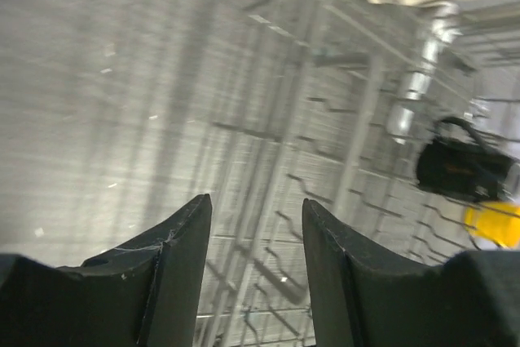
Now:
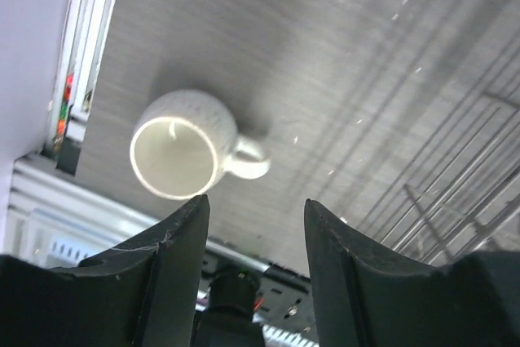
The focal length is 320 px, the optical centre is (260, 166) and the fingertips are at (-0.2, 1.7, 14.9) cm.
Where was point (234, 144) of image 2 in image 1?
out of view
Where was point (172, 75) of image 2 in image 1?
out of view
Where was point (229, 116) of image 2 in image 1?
out of view
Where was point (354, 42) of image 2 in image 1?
[70, 104]
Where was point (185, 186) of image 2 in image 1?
out of view
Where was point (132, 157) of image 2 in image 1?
out of view
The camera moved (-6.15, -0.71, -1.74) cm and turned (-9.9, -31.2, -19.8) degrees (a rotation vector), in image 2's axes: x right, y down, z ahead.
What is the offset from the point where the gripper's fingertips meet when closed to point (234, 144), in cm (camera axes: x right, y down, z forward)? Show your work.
In image 1: out of view, so can't triangulate
Depth by eye ≈ 30.0 cm
Right of the camera = (x − centre x) × depth / focal length = (234 − 260) × 30.0 / 320 = -2.4 cm
Down from the camera = (y − centre y) × depth / focal length = (144 − 166) × 30.0 / 320 = -2.1 cm
Offset = (right, down, depth) − fingertips = (-2.4, -2.1, 30.0) − (-0.2, 1.7, 14.9) = (-2.2, -3.8, 15.1) cm
Would closing now pinch that exact spot? no
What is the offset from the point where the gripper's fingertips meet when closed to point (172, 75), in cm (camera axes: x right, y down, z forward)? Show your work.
In image 1: out of view, so can't triangulate
Depth by eye ≈ 32.8 cm
Right of the camera = (x − centre x) × depth / focal length = (172 − 260) × 32.8 / 320 = -9.0 cm
Down from the camera = (y − centre y) × depth / focal length = (75 − 166) × 32.8 / 320 = -9.3 cm
Offset = (right, down, depth) − fingertips = (-9.0, -9.3, 32.8) − (-0.2, 1.7, 14.9) = (-8.8, -11.0, 17.9) cm
Would closing now pinch that exact spot? no
